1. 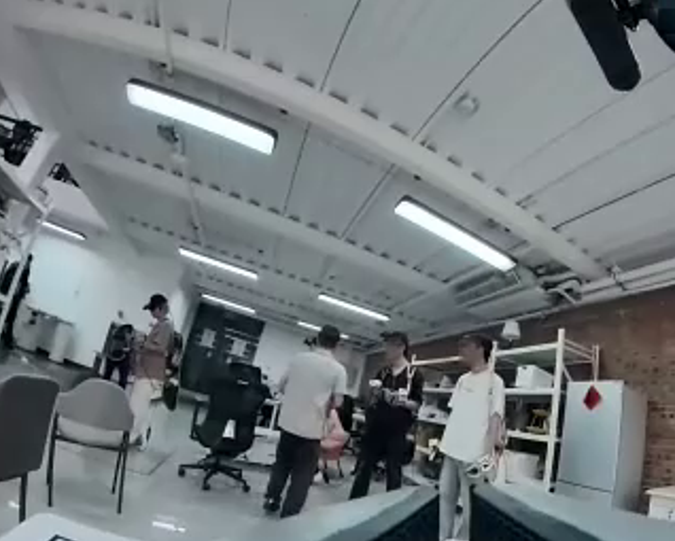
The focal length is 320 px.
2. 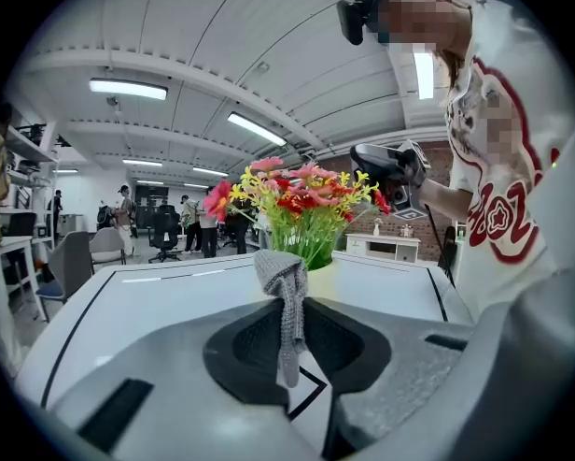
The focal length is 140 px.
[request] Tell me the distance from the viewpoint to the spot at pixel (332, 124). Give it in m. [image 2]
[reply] approximately 2.43 m
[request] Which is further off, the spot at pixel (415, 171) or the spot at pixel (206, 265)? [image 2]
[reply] the spot at pixel (206, 265)
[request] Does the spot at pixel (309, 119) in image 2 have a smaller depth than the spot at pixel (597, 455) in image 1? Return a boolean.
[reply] false
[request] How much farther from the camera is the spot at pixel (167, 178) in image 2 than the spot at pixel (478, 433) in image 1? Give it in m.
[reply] 2.70 m
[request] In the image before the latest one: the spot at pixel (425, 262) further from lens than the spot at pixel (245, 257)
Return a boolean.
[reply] false
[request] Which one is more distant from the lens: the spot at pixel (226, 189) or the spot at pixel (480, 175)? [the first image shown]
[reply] the spot at pixel (226, 189)
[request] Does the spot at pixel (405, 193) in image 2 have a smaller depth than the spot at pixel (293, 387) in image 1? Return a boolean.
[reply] true
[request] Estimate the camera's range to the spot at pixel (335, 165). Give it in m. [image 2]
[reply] approximately 3.15 m
